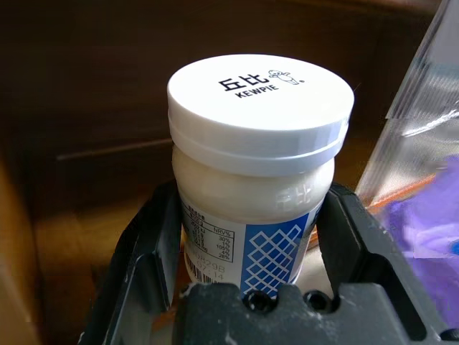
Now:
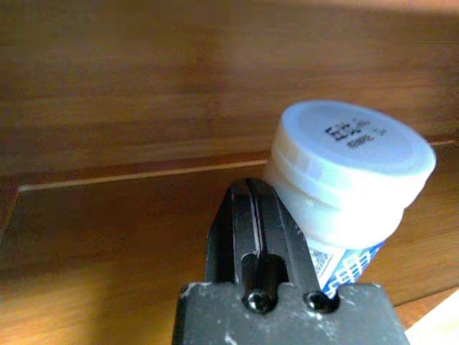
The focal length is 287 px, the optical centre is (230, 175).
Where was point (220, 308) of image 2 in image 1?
on the gripper
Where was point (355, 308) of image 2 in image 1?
on the gripper
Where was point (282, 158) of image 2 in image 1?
moved
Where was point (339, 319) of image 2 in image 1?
on the gripper
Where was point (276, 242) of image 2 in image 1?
on the gripper
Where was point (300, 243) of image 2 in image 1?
on the gripper
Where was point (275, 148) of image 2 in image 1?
moved
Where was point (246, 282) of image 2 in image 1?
on the gripper
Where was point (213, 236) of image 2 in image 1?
on the gripper
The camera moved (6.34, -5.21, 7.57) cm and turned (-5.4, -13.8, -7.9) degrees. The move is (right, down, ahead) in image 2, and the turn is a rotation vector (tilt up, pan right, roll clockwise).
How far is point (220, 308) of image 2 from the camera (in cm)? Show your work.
Same point in image 1: it moves with the camera, so can't triangulate
Depth ≈ 5.5 cm
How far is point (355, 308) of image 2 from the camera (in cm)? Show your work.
Same point in image 1: it moves with the camera, so can't triangulate
Depth ≈ 5.7 cm
